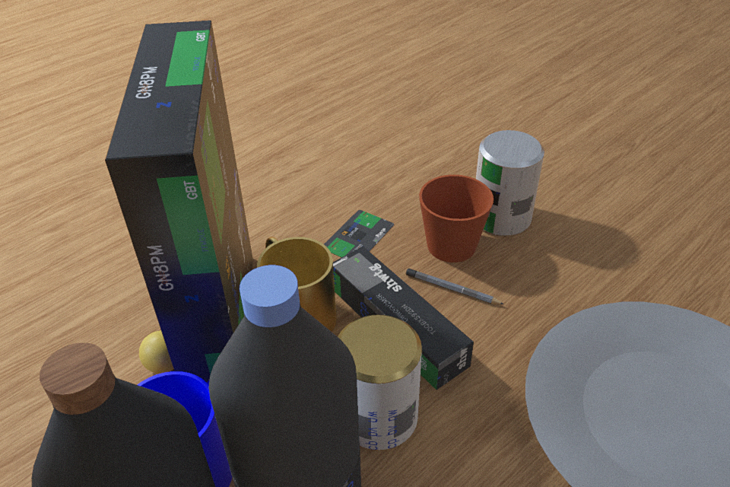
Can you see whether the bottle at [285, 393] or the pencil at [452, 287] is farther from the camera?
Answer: the pencil
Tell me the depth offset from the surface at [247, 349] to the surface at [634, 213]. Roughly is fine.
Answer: 50 cm
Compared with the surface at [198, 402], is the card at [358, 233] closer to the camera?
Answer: no
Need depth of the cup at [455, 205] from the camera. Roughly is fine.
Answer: 84 cm
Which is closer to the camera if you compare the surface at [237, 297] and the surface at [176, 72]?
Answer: the surface at [176, 72]
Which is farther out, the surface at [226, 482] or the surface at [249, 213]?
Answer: the surface at [249, 213]
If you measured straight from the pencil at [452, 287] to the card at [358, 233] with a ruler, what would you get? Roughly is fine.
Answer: 15 cm
